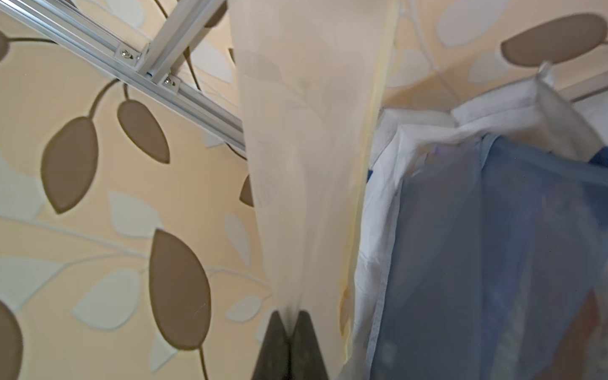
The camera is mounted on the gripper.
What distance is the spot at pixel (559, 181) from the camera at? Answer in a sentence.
The camera sees the spot at pixel (559, 181) at a depth of 19.7 centimetres.
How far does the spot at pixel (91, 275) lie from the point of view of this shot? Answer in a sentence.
The spot at pixel (91, 275) sits 30.8 centimetres from the camera.
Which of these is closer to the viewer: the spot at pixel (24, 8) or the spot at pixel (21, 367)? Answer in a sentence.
Between the spot at pixel (24, 8) and the spot at pixel (21, 367), the lens is nearest to the spot at pixel (21, 367).
